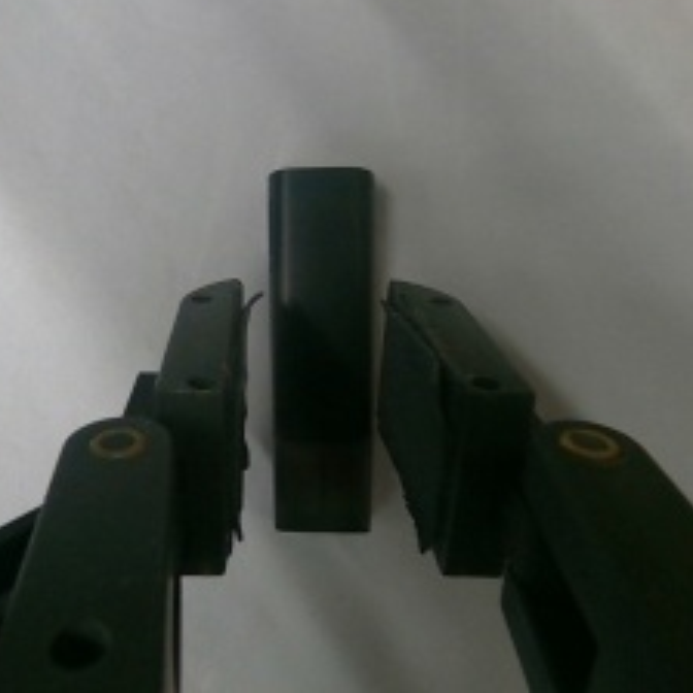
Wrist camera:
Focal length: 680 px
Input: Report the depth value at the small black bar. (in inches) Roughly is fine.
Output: 4
